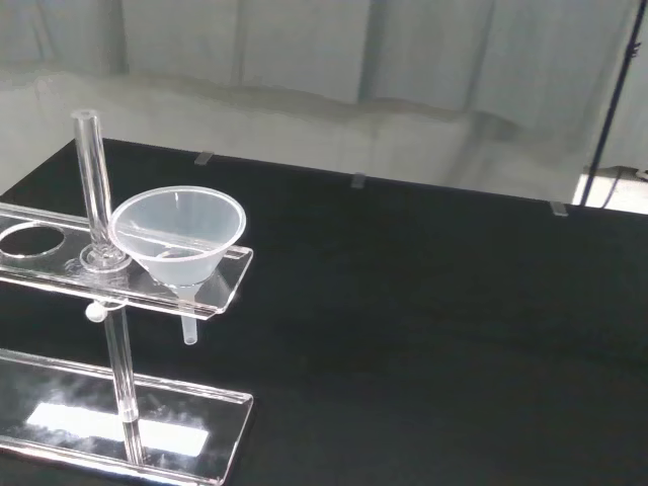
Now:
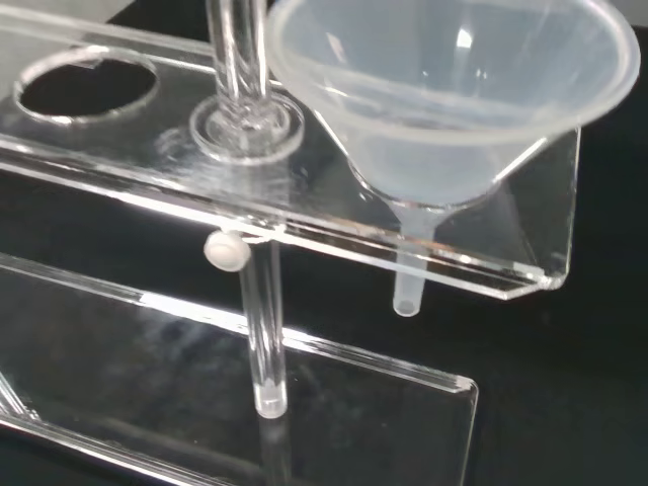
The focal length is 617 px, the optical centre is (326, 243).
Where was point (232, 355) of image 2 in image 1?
[105, 391]
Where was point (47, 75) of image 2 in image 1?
[11, 234]
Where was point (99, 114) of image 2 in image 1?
[37, 254]
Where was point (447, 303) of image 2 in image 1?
[244, 354]
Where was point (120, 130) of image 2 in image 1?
[47, 260]
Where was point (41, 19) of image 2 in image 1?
[3, 206]
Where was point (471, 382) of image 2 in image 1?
[250, 396]
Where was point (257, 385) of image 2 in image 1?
[119, 400]
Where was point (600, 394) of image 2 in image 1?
[325, 397]
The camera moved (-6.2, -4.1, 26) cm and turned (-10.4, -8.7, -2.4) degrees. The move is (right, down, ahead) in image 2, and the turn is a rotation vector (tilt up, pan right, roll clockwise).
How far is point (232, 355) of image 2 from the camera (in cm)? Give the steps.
Match in image 1: (105, 391)
Lens distortion: small
Without the rotation = (105, 391) rotated by (10.4, 8.7, 2.4) degrees = (207, 266)
Shift in y = 266 - 355 = -89 px
Pixels from centre = 266 - 243 = 23 px
Depth = (focal length * move down - pixels from centre * move ahead) / shift = (617 * (-4.1) - 23 * 26) / (-89) = (-2529.7 - 598) / (-89) = -3127.7 / (-89) = 35.1 cm
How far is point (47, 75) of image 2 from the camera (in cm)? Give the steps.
Match in image 1: (11, 234)
Lens distortion: small
Without the rotation = (11, 234) rotated by (10.4, 8.7, 2.4) degrees = (119, 114)
Shift in x = 119 - 47 = 72 px
Pixels from centre = 119 - 326 = -207 px
Depth = (focal length * move right - pixels from centre * move ahead) / shift = (617 * (-6.2) - (-207) * 26) / 72 = (-3825.4 - (-5382)) / 72 = 1556.6 / 72 = 21.6 cm
